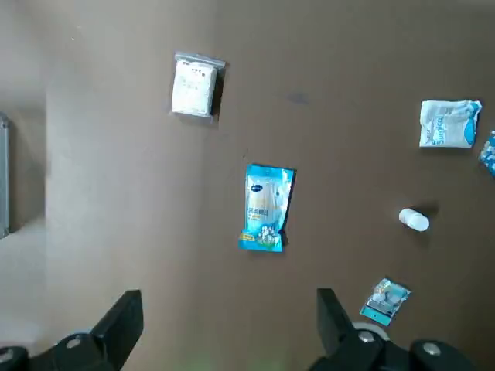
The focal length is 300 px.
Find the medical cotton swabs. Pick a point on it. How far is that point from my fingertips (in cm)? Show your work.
Where the fingertips would meet: at (232, 291), depth ≈ 15.6 cm
Medical cotton swabs: at (268, 207), depth ≈ 60.8 cm
Forward = object depth − fingertip depth = 60.8 − 15.6 = 45.2 cm
Right of the fingertips ≈ 5.0 cm
Down from the fingertips ≈ -1.3 cm
Distance = √(forward² + right² + down²) = √(45.2² + 5.0² + (-1.3)²) = 45.5 cm
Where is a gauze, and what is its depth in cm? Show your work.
Position in the image: (194, 86)
Edge pixels: (192, 115), (201, 54)
Span in pixels = √((201 − 192)² + (115 − 54)²) = 62 px
Physical span ≈ 11.5 cm
Depth = focal length × physical span / span in pixels = 300 × 11.5 / 62 = 55.6 cm
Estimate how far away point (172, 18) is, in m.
0.549
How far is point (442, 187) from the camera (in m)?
0.613
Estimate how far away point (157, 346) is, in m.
0.678
